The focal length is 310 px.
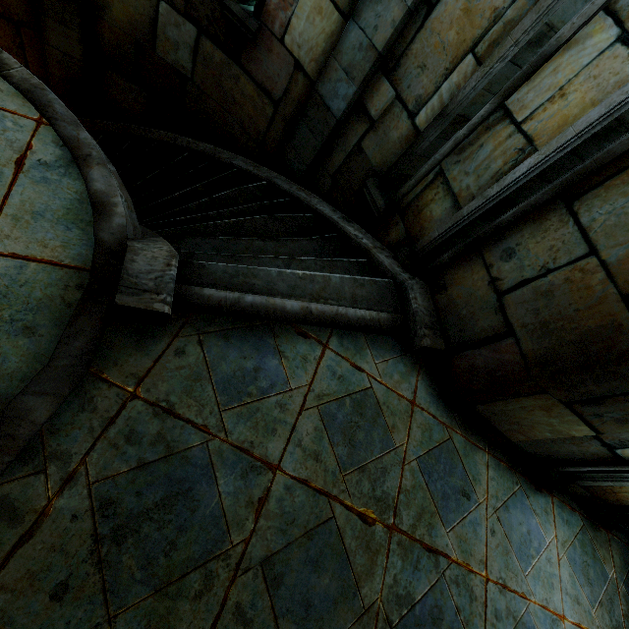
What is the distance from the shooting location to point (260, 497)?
5.95 ft

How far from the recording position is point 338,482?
2.08m

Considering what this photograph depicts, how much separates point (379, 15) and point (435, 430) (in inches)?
149

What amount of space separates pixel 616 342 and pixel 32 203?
3.52 m

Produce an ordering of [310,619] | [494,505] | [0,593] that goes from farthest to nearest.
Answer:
1. [494,505]
2. [310,619]
3. [0,593]

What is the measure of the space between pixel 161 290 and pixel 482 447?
2979mm

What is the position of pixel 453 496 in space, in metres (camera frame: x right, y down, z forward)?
(1.11, 1.45, 2.51)

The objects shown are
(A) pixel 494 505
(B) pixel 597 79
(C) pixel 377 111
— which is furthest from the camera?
(C) pixel 377 111

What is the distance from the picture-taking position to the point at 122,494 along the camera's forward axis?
1.52m

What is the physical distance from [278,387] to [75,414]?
3.62ft

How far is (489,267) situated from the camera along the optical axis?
256cm

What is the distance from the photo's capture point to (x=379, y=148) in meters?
3.43

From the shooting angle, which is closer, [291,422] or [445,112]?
[291,422]

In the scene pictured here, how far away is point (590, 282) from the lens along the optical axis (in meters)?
1.99

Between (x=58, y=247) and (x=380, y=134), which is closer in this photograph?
(x=58, y=247)

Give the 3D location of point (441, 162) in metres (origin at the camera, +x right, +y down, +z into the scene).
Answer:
(1.19, -1.42, 2.93)

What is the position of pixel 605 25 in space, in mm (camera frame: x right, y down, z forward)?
(1814, -1802, 1958)

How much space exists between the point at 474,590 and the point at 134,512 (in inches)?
94.1

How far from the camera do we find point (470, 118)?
289 centimetres

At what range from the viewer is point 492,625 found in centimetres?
223

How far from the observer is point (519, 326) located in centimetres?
234

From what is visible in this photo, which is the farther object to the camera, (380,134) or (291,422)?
(380,134)

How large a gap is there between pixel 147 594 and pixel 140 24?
5.84 metres
